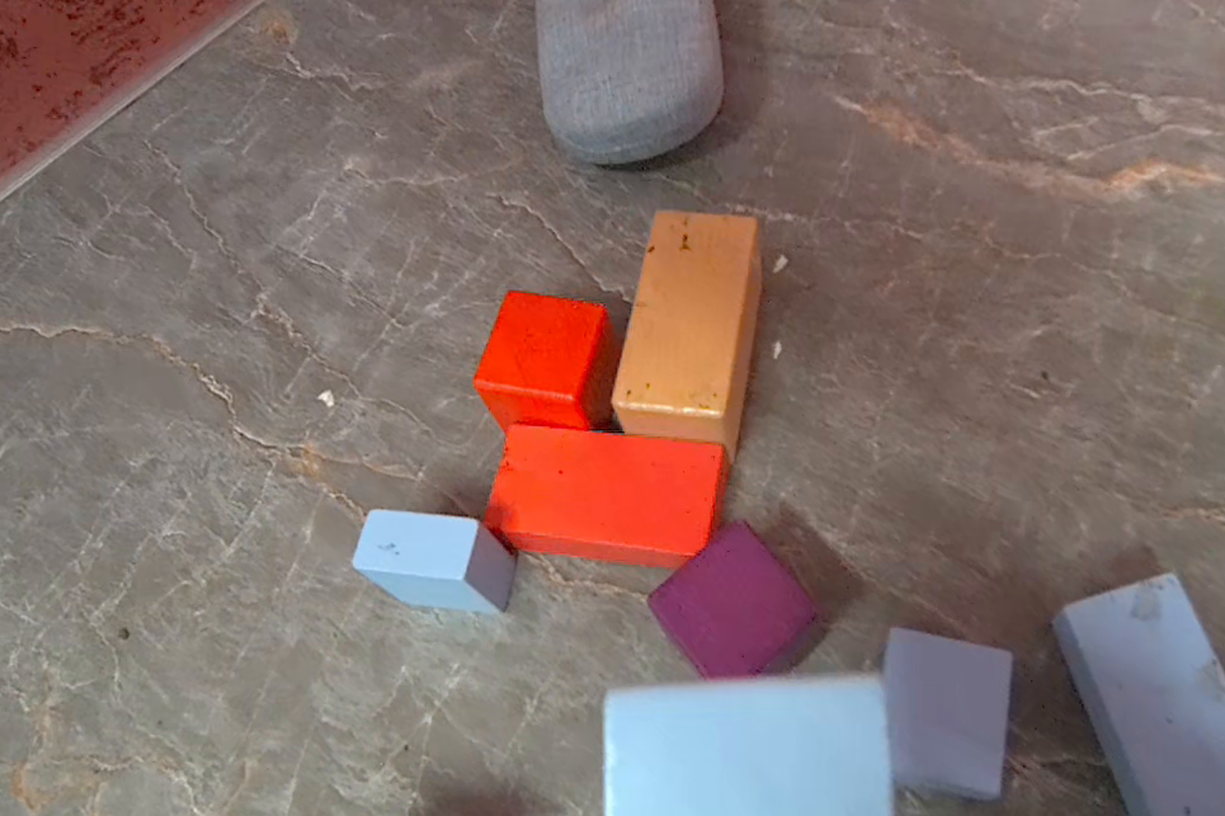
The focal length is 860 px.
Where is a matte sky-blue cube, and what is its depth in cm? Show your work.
Position in the image: (430, 557)
Edge pixels: (356, 552), (514, 569)
Size in the image = sqrt((514 - 356)^2 + (569 - 552)^2) = 159 px
True size: about 3.7 cm
Distance = focal length * true size / size in the image = 860 * 3.7 / 159 = 20.0 cm
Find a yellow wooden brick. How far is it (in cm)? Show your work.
Position in the image: (693, 315)
Edge pixels: (672, 436), (709, 215)
Size in the image = sqrt((709 - 672)^2 + (436 - 215)^2) = 224 px
True size: about 6.1 cm
Distance = focal length * true size / size in the image = 860 * 6.1 / 224 = 23.4 cm
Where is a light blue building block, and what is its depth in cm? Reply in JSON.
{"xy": [1209, 806], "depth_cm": 18.4}
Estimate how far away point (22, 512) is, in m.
0.252
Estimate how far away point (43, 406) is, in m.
0.267
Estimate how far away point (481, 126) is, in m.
0.300
